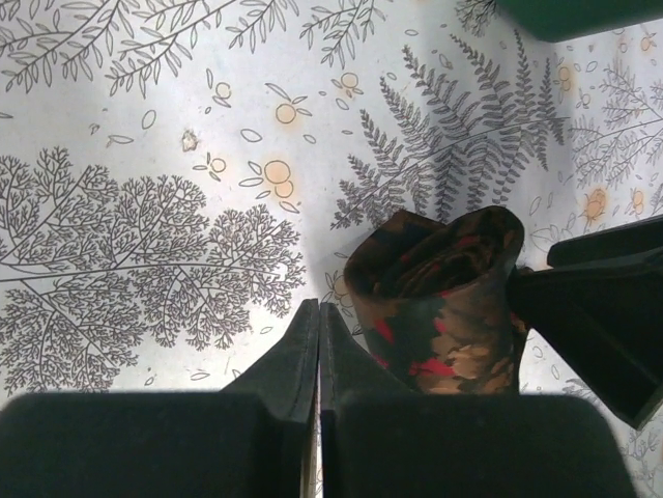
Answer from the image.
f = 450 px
- camera-to-spot at pixel (28, 128) distance: 14.6 centimeters.
- depth of the spot at pixel (359, 94): 19.8 centimeters.
- the spot at pixel (102, 274) z distance from camera: 16.1 centimeters.
- the spot at pixel (153, 361) observed depth: 17.3 centimeters.
